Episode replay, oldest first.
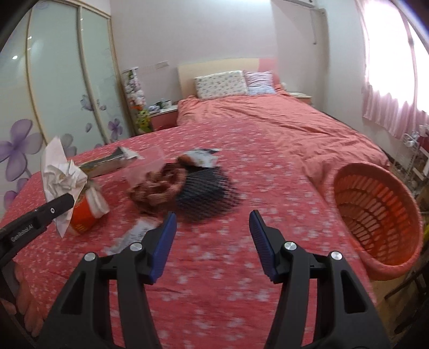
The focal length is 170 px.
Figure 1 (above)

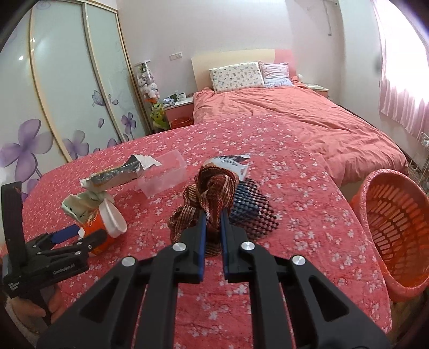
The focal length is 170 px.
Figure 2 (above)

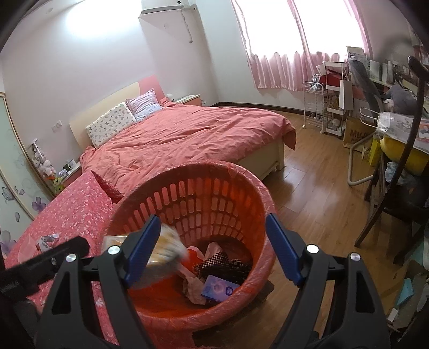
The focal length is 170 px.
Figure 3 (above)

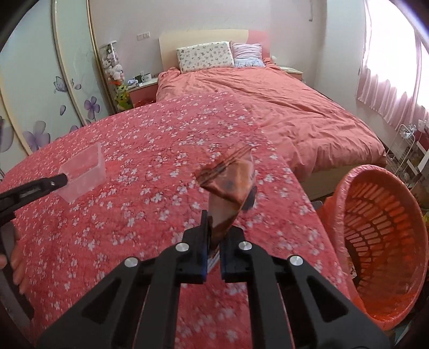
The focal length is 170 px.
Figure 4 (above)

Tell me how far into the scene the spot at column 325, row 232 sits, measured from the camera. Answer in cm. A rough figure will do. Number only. 13
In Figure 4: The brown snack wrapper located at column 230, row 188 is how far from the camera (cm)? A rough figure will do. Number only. 8
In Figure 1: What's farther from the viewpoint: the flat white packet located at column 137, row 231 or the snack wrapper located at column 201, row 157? snack wrapper
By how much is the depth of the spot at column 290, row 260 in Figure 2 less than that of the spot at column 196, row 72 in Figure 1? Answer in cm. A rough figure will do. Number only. 188
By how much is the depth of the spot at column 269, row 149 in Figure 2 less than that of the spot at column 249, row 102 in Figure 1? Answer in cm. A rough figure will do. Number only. 135
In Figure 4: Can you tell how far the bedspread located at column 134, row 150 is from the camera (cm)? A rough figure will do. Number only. 24
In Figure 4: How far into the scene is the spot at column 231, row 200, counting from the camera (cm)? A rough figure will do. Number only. 8
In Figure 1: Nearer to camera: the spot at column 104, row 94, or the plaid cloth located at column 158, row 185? plaid cloth located at column 158, row 185
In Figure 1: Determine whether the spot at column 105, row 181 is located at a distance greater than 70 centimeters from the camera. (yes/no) no
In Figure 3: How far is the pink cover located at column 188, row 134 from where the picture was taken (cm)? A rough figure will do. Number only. 113
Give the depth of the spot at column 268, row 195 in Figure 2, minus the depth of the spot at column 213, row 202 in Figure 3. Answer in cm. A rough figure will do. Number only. -11
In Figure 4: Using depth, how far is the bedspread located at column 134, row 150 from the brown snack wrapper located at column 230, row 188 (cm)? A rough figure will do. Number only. 21
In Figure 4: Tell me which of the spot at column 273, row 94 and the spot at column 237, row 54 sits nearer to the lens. spot at column 273, row 94
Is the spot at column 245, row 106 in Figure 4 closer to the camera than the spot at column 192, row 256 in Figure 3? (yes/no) no
